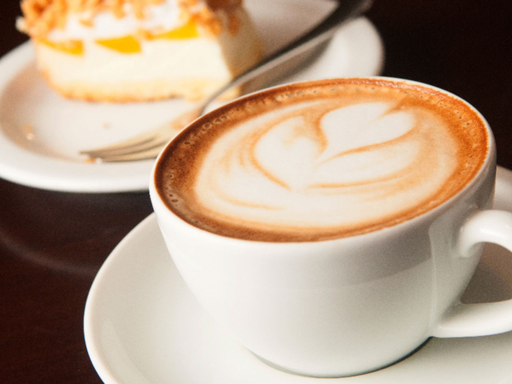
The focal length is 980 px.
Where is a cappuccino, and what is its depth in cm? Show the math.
Pixel: (321, 160)
Opposite edges: (157, 182), (490, 138)
Size in the image = sqrt((490 - 157)^2 + (182 - 138)^2) = 336 px
True size ≈ 10.3 cm
Depth = focal length * true size / size in the image = 980 * 10.3 / 336 = 30.0 cm
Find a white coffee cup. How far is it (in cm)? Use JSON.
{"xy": [361, 269], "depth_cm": 26.2}
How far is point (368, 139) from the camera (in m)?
0.307
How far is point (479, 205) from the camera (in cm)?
27.3
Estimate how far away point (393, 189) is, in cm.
28.1
